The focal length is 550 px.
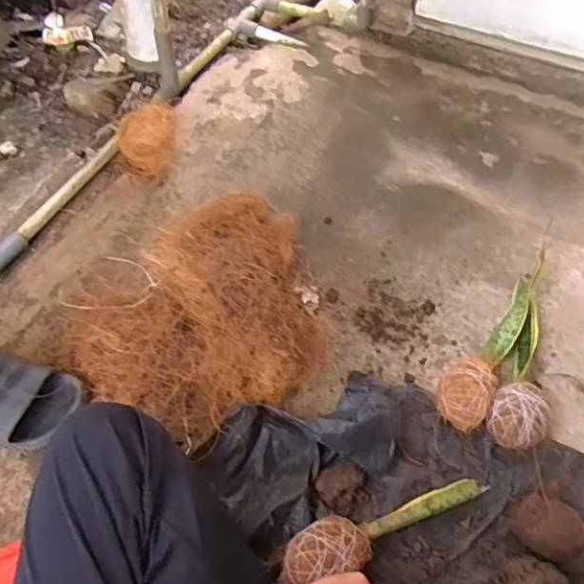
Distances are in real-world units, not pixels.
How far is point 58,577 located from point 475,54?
1.182 metres

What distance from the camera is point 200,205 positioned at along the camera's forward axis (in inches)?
36.18

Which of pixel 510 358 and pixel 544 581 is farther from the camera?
pixel 510 358

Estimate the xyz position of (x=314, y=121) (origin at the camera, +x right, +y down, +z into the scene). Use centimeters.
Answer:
(4.1, -31.9, 105.0)

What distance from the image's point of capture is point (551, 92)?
1.130 meters

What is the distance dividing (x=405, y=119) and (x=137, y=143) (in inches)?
19.98

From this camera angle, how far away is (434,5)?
1124 millimetres

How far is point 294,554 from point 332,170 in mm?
648

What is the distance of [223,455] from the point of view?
0.637 meters

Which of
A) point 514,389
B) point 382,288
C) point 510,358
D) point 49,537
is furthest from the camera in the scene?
point 382,288

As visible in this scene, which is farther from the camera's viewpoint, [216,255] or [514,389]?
[216,255]

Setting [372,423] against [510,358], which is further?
[510,358]

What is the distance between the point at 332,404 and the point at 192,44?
85.1 centimetres

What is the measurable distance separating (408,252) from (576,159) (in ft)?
1.331

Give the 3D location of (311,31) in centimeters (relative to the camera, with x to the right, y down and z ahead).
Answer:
(4.0, -55.8, 121.3)

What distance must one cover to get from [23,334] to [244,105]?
0.592 m

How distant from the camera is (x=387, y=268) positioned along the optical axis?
856 mm

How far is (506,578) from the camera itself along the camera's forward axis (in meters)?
0.573

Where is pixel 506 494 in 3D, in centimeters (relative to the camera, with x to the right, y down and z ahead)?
(25.5, 24.0, 64.4)

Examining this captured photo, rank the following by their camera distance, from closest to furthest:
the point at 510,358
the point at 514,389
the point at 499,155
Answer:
the point at 514,389, the point at 510,358, the point at 499,155

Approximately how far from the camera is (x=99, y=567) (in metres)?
0.457

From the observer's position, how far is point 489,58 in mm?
1171

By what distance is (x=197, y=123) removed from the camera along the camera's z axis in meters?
1.029
